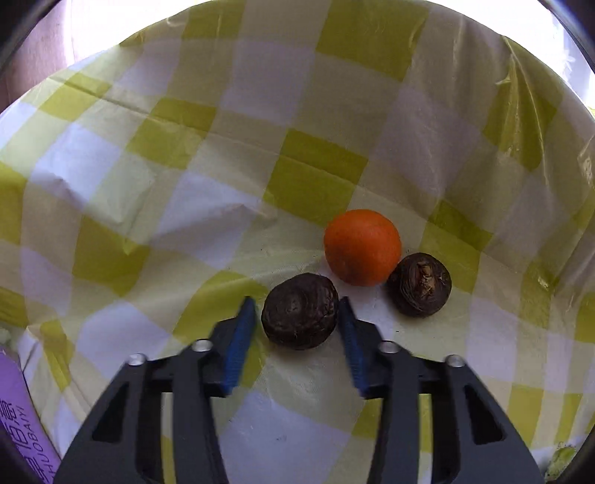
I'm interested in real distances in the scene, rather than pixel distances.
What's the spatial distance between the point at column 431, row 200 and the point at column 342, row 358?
distance from the point at column 431, row 200 to the point at column 342, row 358 is roughly 11.7 cm
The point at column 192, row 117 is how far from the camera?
The photo places the point at column 192, row 117 at a depth of 13.9 cm.
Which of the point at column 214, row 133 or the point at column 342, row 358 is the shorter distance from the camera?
Between the point at column 214, row 133 and the point at column 342, row 358, the one that comes first in depth is the point at column 342, row 358.
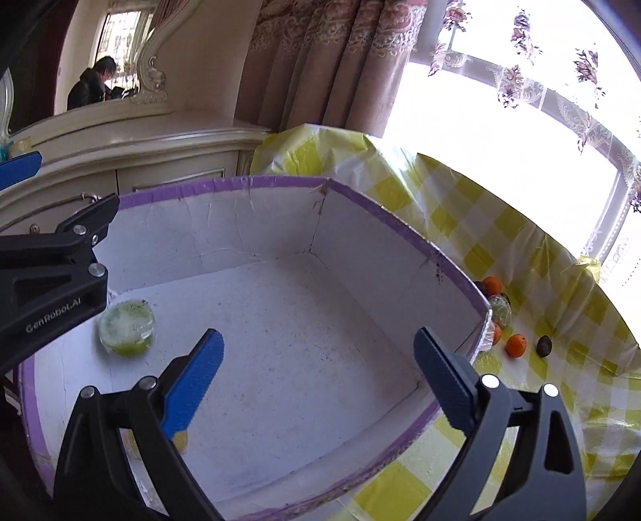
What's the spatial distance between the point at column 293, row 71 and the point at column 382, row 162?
distance from the point at column 293, row 71 to the point at column 382, row 162 is roughly 37.2 cm
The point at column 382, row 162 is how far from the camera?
The photo places the point at column 382, row 162 at a depth of 35.4 cm.
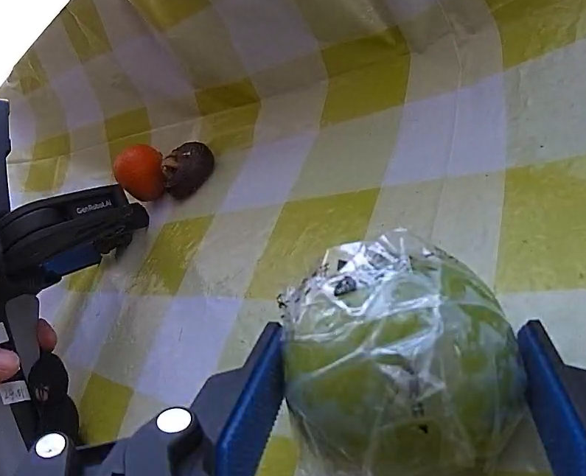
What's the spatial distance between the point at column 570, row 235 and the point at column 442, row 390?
distance from the point at column 570, row 235 to the point at column 442, row 390 is roughly 7.9 cm
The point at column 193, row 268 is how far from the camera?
The photo places the point at column 193, row 268 at a depth of 25.1 cm.
